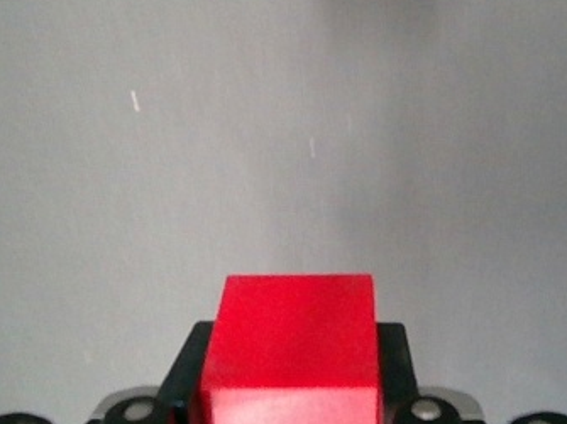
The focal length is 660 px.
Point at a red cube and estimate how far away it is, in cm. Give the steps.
Pixel: (291, 369)
Opposite edges: (202, 389), (379, 386)
Size in the image = √((379 - 202)² + (389 - 386)²) = 177 px
Physical size ≈ 3.5 cm
Depth = focal length · physical size / size in the image = 660 · 3.5 / 177 = 13.1 cm
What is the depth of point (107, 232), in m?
0.281
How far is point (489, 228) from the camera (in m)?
0.283
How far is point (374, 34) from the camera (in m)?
0.238
